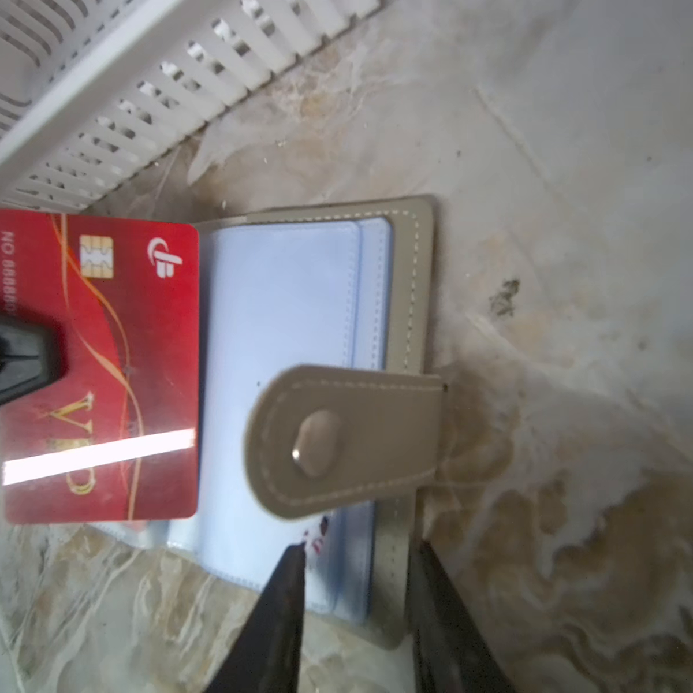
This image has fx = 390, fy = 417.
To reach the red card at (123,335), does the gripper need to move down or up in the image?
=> up
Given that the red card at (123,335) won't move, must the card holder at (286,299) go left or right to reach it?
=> left
